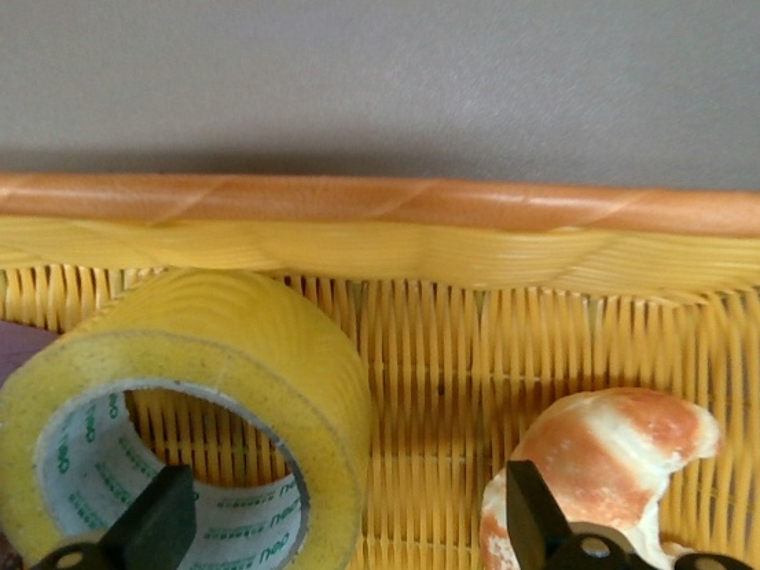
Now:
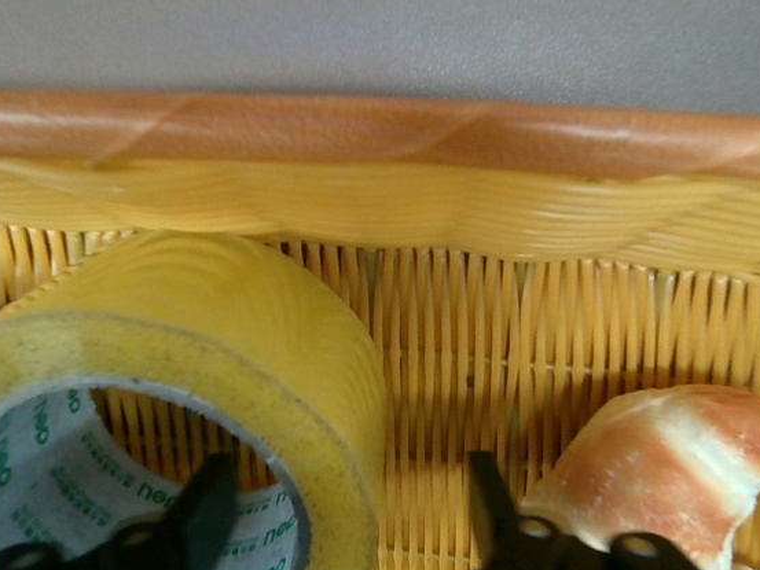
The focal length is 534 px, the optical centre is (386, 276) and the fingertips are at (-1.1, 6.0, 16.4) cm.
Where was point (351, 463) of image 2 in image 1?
[340, 445]
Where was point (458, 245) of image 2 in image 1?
[427, 277]
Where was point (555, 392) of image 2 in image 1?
[512, 397]
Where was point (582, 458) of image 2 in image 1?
[530, 448]
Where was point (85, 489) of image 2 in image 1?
[122, 482]
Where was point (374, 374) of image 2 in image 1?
[360, 382]
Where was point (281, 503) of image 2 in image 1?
[284, 494]
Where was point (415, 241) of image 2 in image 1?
[392, 274]
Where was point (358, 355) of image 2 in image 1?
[347, 365]
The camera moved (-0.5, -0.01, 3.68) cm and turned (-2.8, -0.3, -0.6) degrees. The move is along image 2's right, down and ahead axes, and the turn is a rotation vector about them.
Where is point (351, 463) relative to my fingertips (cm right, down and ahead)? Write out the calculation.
Same point in image 1: (340, 445)
Lens distortion: small
Without the rotation = (340, 445) rotated by (2.8, 0.3, 0.6) degrees = (342, 416)
Disparity in y = 416 - 463 = -47 px
Pixels from centre = 416 - 276 = 140 px
Depth = (focal length * move down - pixels from centre * move ahead) / disparity = (534 * (-0.01) - 140 * 3.68) / (-47) = (-5.34 - 515.2) / (-47) = -520.54 / (-47) = 11.1 cm
Right of the camera = (x - centre x) * depth / focal length = (351 - 386) * 11.1 / 534 = -0.7 cm
Down from the camera = (y - centre y) * depth / focal length = (463 - 276) * 11.1 / 534 = 3.9 cm
From the fingertips = (right, down, depth) - fingertips = (-0.7, 3.9, 11.1) - (-1.1, 6.0, 16.4) = (0.4, -2.1, -5.3) cm
Between the fingers? no
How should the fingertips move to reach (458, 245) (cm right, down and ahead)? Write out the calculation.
Same point in image 1: (427, 277)
Lens distortion: small
Without the rotation = (427, 277) rotated by (2.8, 0.3, 0.6) degrees = (430, 251)
Disparity in x = 430 - 458 = -28 px
Pixels from centre = 430 - 386 = 44 px
Depth = (focal length * move right - pixels from centre * move ahead) / disparity = (534 * (-0.5) - 44 * 3.68) / (-28) = (-267 - 161.92) / (-28) = -428.92 / (-28) = 15.3 cm
Right of the camera = (x - centre x) * depth / focal length = (458 - 386) * 15.3 / 534 = 2.1 cm
Down from the camera = (y - centre y) * depth / focal length = (245 - 276) * 15.3 / 534 = -0.9 cm
From the fingertips = (right, down, depth) - fingertips = (2.1, -0.9, 15.3) - (-1.1, 6.0, 16.4) = (3.2, -6.9, -1.1) cm
Between the fingers? no
